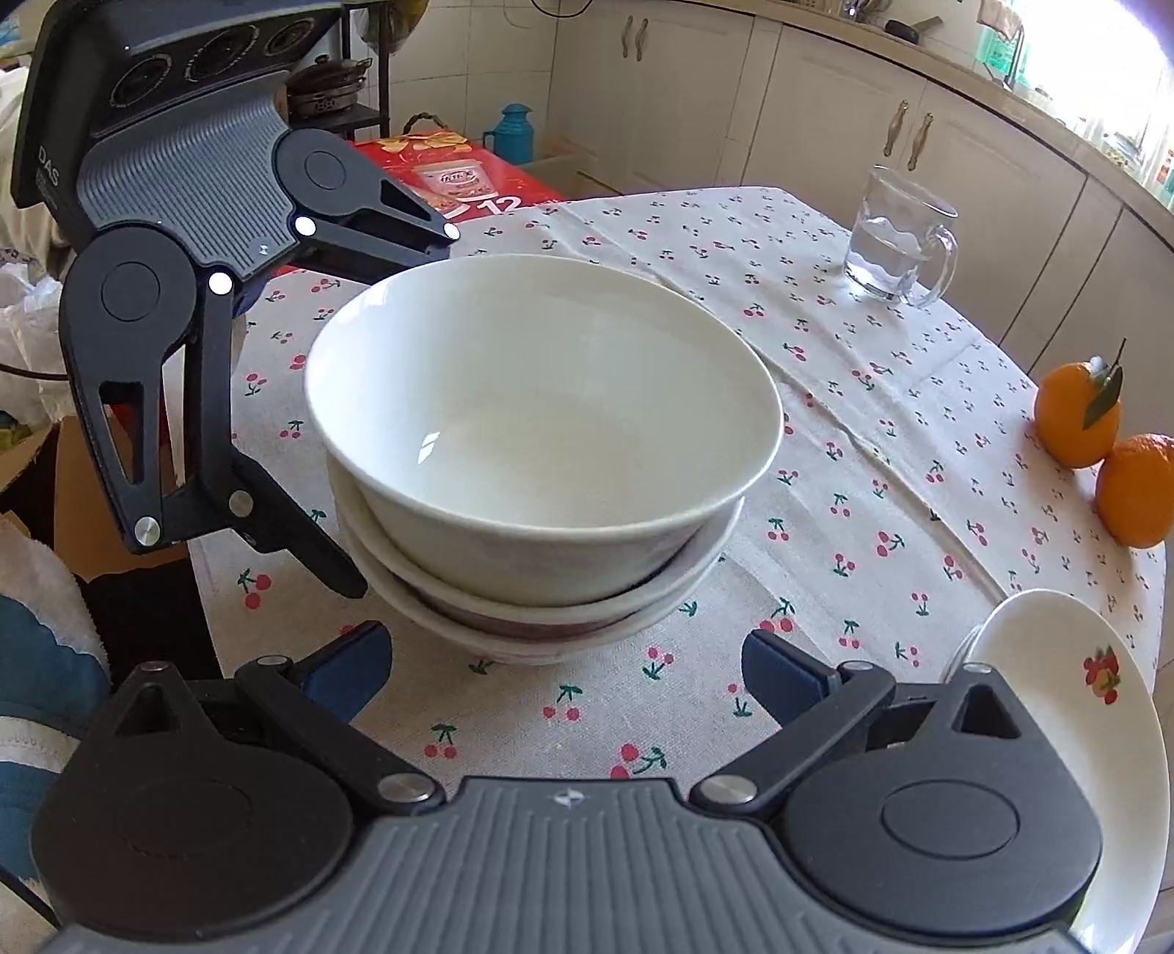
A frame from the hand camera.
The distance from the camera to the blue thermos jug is 134.8 cm.
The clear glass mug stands 9.4 cm high.
